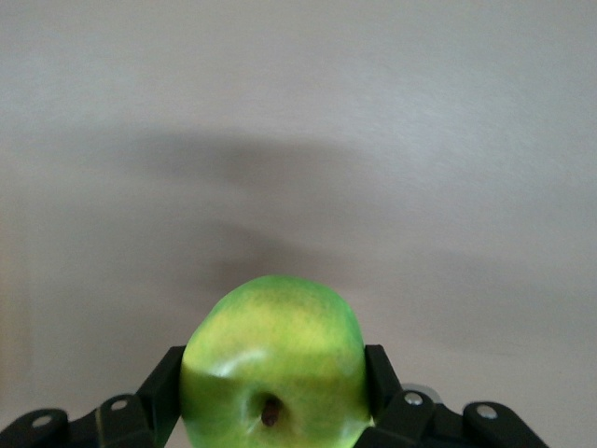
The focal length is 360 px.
Looking at pixel x=195, y=377 and pixel x=31, y=429, the camera sits closer to pixel x=31, y=429.
Of pixel x=423, y=101 and pixel x=377, y=383, the camera is farther from pixel x=423, y=101.
The 3D distance between pixel x=423, y=101 and pixel x=377, y=383 comes to 21 cm.
Pixel x=544, y=147 appears at a camera distance of 26 cm.
In the real scene, pixel x=268, y=398 and pixel x=195, y=377 are separated by 3 cm, point to point.
Between pixel x=255, y=425 and pixel x=31, y=429, the distance is 7 cm.
The depth at pixel x=255, y=425 is 13 cm.
